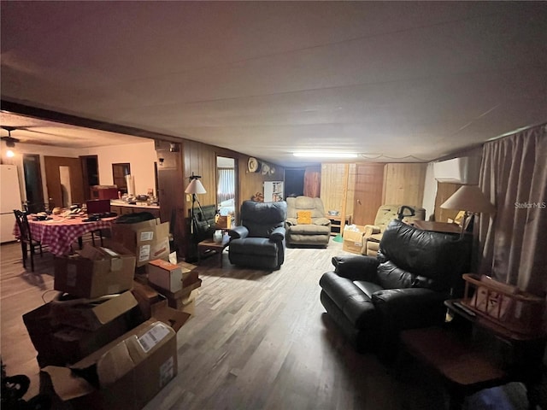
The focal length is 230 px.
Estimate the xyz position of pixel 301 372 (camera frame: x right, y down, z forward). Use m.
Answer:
(0.21, 1.29, 1.75)

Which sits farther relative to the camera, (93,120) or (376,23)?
(93,120)

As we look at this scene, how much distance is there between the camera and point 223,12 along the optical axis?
2.31ft

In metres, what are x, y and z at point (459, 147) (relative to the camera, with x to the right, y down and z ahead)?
(2.35, -0.73, 2.90)

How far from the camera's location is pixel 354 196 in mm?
5688

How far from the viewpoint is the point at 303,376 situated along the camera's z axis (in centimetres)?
172

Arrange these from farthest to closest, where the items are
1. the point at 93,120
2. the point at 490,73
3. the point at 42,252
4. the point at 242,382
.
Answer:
the point at 42,252
the point at 93,120
the point at 242,382
the point at 490,73

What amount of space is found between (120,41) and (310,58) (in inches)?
29.8

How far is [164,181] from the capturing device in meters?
3.85

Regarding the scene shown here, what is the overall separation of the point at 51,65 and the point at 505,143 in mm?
3175

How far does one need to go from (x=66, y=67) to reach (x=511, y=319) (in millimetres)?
2807

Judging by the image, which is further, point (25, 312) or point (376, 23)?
point (25, 312)

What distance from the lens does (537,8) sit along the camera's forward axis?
604mm

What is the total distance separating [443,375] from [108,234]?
5473 millimetres

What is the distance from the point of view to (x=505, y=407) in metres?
1.51

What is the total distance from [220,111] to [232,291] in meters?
2.19

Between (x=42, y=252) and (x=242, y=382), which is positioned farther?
(x=42, y=252)

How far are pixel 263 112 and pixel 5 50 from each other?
1349 millimetres

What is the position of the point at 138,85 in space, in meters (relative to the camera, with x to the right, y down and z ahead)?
(-0.80, -0.70, 1.36)

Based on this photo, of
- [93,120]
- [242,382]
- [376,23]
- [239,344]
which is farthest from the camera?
[93,120]

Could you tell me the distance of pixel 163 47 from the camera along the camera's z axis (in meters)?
0.92

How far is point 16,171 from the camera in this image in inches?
187

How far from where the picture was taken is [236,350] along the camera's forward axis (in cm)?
197
